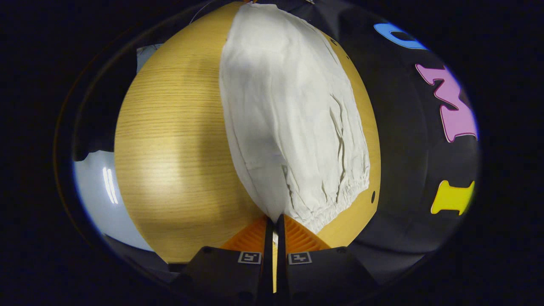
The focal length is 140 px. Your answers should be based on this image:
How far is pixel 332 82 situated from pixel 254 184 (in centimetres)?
28.3

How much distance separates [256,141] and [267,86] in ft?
0.243

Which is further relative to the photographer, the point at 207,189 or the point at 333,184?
the point at 333,184

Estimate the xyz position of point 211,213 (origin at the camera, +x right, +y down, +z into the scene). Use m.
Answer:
(-0.053, 0.055, 0.098)

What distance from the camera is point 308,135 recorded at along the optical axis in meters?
0.164

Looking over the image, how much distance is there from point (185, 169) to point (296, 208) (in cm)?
12.0

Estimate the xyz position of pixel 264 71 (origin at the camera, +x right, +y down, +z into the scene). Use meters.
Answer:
(-0.010, -0.112, 0.129)

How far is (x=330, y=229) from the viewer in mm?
214

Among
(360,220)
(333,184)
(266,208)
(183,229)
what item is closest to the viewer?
(183,229)

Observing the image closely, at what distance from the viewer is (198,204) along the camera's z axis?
0.093 m

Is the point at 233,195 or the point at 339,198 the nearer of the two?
the point at 233,195

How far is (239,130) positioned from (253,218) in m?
0.098

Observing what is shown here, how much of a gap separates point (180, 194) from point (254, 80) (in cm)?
14.0

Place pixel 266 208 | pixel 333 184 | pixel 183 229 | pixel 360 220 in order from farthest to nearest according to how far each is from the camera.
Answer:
pixel 360 220 > pixel 333 184 > pixel 266 208 > pixel 183 229

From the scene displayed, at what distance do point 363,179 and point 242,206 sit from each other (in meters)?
0.284

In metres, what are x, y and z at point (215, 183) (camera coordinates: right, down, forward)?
(-0.048, 0.025, 0.104)

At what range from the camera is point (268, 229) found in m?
0.102

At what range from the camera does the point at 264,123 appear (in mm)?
126

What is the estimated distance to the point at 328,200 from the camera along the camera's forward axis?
0.176 metres

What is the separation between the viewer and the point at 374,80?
466 mm

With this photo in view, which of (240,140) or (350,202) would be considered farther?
(350,202)

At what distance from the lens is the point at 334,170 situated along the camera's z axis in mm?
195

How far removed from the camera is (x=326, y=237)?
0.210 metres
